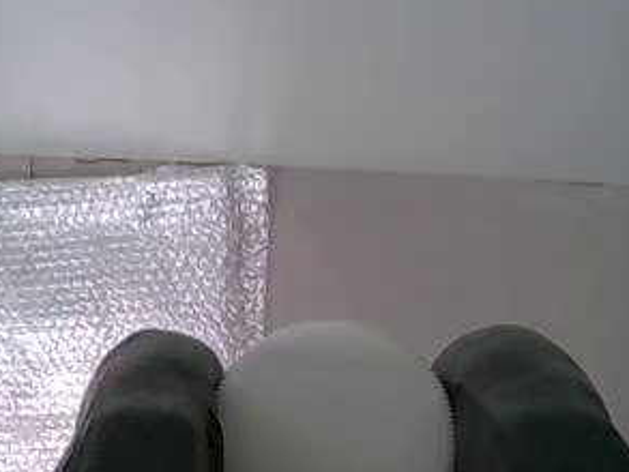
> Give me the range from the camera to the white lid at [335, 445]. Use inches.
3.4 in
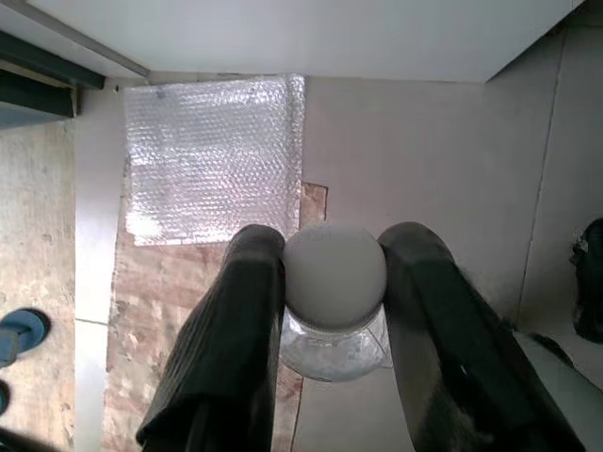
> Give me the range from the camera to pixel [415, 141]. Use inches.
24.6 in
